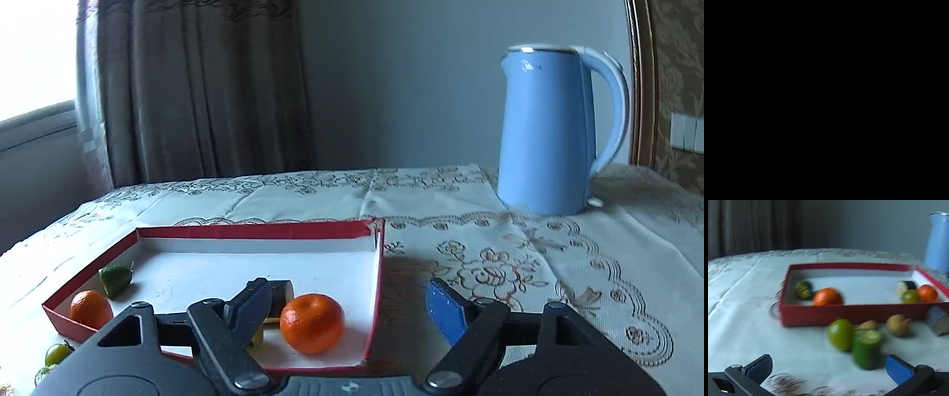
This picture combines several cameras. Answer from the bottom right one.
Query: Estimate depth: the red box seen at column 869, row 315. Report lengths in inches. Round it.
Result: About 9in.
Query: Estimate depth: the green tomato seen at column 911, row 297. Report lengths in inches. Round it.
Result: About 11in.
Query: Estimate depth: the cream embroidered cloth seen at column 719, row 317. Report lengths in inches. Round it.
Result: About 10in.
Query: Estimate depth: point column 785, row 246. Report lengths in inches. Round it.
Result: About 50in.
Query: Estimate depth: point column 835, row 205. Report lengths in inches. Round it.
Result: About 47in.
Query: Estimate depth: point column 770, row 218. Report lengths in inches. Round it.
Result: About 38in.
